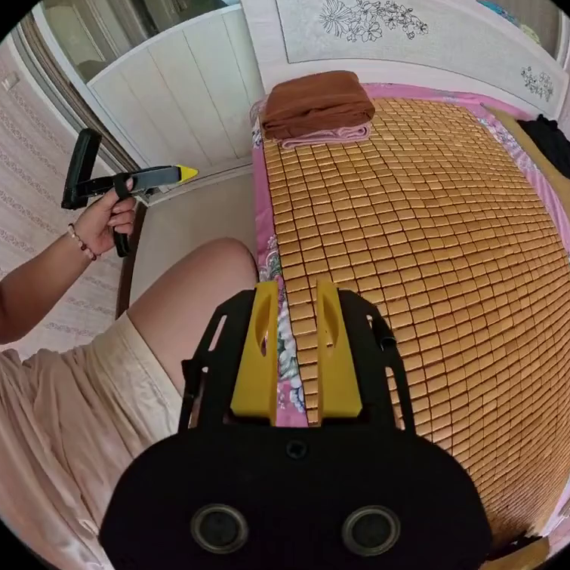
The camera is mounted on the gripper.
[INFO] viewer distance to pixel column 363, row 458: 1.6 in.
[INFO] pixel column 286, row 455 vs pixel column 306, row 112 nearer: Pixel column 286, row 455.
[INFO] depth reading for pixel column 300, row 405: 10.9 in.
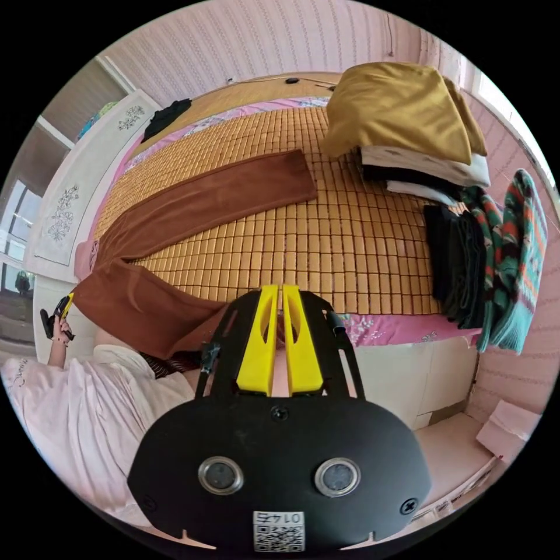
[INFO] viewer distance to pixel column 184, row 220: 17.3 in.
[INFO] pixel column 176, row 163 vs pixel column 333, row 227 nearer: Pixel column 333, row 227.
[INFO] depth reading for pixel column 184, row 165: 20.8 in.
